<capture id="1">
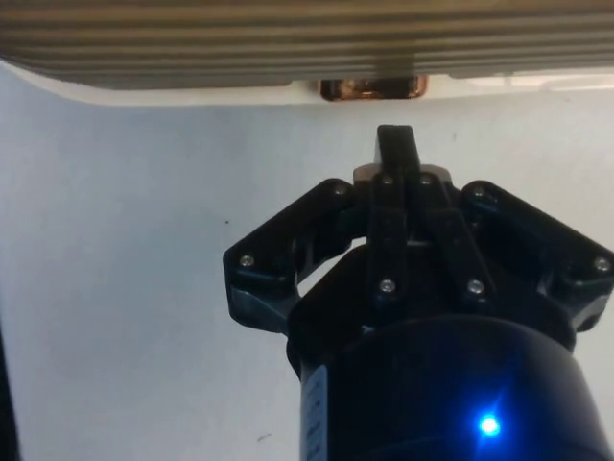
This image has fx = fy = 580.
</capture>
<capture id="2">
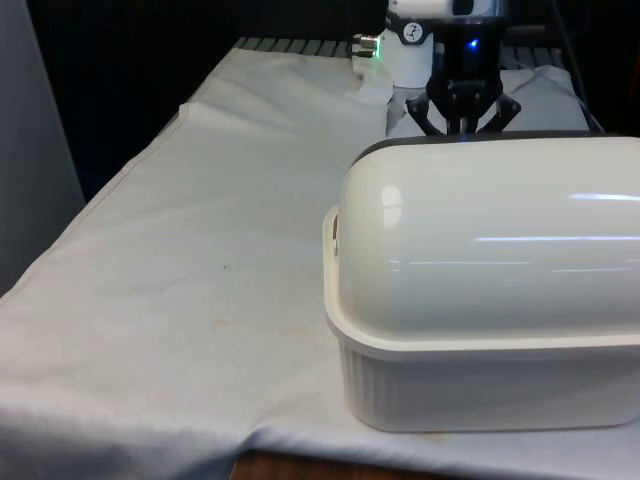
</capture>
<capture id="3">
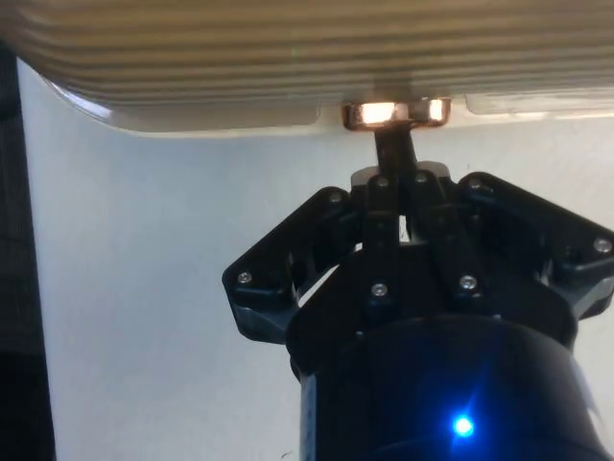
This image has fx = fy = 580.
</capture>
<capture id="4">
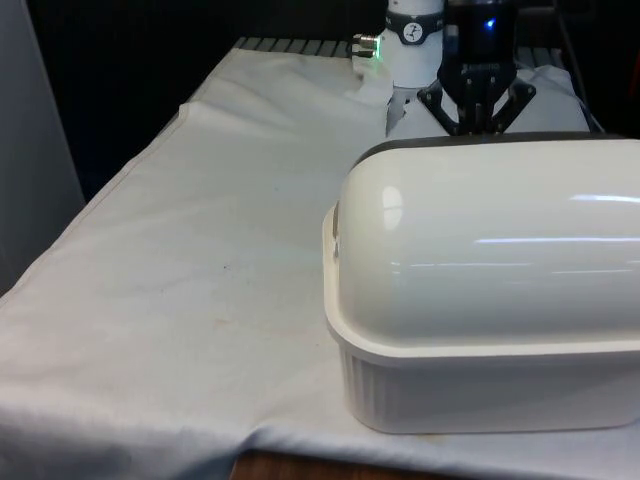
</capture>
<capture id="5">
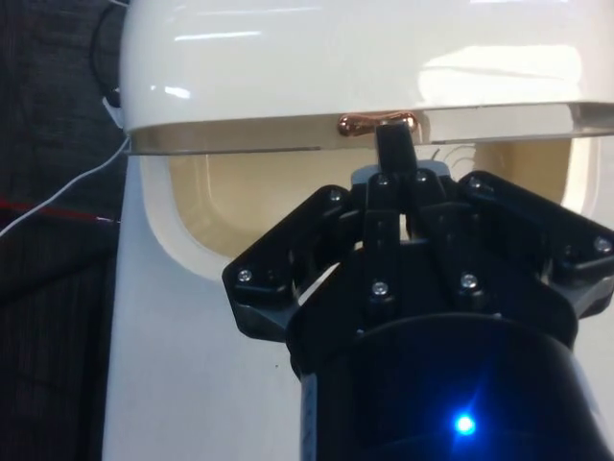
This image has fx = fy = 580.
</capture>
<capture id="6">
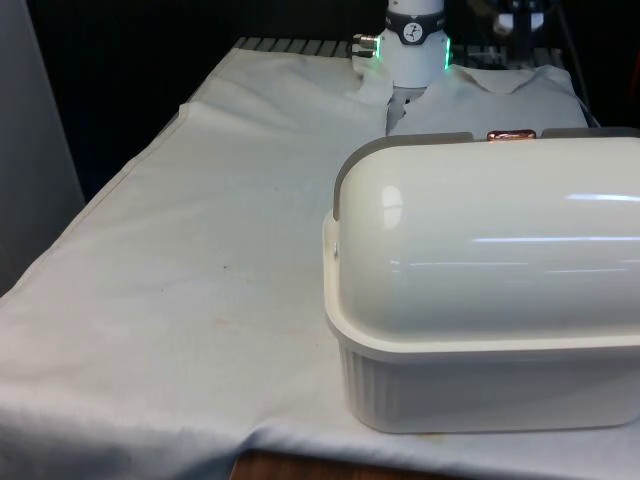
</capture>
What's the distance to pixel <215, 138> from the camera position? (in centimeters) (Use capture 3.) 44.0
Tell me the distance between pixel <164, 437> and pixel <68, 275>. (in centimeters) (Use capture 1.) 17.9
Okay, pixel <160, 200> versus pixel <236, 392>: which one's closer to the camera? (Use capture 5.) pixel <160, 200>
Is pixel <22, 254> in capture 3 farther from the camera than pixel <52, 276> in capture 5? yep
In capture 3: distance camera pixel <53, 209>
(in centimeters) 47.5
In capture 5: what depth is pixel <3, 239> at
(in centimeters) 147.9
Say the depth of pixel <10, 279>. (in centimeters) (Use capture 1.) 47.1
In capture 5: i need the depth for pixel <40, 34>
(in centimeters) 140.6
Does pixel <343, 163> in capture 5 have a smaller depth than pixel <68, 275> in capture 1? nope
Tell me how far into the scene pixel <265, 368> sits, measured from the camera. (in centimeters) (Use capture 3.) 51.9
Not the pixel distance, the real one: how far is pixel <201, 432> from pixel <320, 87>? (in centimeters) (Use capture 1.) 33.1
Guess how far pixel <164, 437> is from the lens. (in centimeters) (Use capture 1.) 53.8
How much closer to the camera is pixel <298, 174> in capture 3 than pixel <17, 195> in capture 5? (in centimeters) 102.4
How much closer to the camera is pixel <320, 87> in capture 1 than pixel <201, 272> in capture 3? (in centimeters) 10.4
